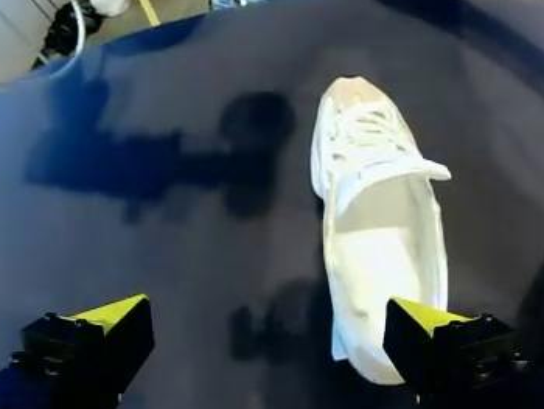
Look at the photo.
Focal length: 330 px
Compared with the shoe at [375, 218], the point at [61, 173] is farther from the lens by 20.1 centimeters.
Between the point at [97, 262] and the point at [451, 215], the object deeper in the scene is the point at [97, 262].
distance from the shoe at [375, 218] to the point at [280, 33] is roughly 32.6 centimeters
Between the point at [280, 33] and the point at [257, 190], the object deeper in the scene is the point at [280, 33].
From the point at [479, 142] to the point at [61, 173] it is 57.2 centimeters.
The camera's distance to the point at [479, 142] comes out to 31.9 centimeters.
